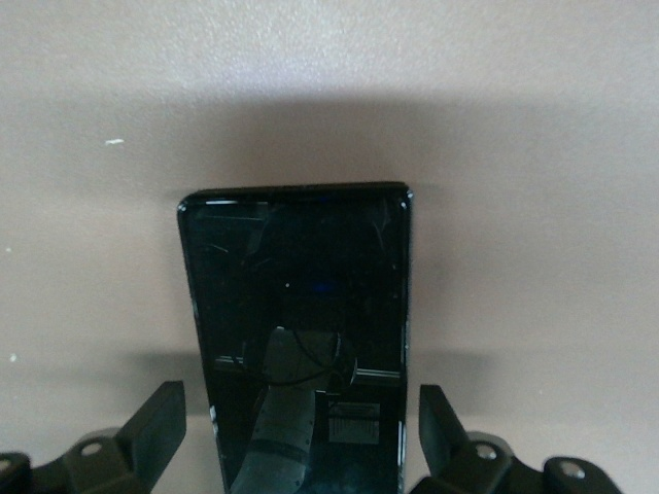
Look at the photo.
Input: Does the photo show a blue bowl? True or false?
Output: false
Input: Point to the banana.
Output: not in view
